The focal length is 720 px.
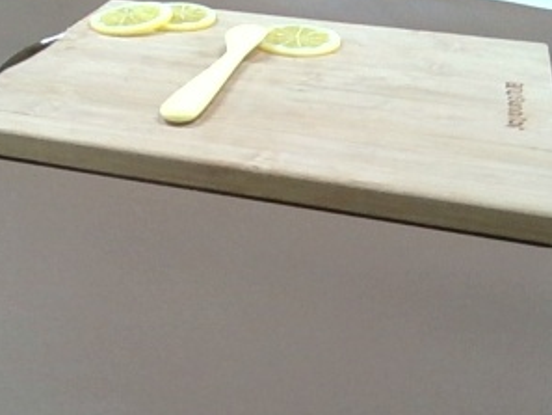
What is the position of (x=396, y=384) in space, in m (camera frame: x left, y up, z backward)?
(-0.042, -0.062, -0.252)

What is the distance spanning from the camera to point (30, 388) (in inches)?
9.50

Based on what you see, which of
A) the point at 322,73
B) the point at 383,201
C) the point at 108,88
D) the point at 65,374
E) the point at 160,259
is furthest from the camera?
the point at 322,73

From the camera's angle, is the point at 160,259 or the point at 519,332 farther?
the point at 160,259

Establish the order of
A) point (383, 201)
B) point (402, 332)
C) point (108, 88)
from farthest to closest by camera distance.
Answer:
point (108, 88) → point (383, 201) → point (402, 332)

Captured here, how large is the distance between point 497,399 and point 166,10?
0.389 m

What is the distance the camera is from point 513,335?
0.914 feet

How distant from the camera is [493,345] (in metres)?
0.273

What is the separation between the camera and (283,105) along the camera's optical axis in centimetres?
41.5

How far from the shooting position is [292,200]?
0.354 metres

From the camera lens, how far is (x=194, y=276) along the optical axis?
301 millimetres

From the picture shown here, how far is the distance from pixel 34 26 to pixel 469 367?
0.457m

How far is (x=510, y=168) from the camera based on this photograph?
0.361 meters

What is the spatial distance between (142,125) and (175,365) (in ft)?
0.557

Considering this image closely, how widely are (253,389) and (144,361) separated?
4.2 cm

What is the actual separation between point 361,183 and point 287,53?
0.553ft

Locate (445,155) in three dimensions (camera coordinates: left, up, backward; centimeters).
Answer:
(-8.4, 2.5, -37.0)

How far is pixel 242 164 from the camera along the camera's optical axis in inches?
13.97

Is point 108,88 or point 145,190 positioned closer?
point 145,190

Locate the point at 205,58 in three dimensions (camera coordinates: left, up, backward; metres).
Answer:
(0.046, 0.095, -0.476)

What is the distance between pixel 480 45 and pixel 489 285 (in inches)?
10.16

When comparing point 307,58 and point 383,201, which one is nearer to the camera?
point 383,201

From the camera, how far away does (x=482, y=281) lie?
308mm
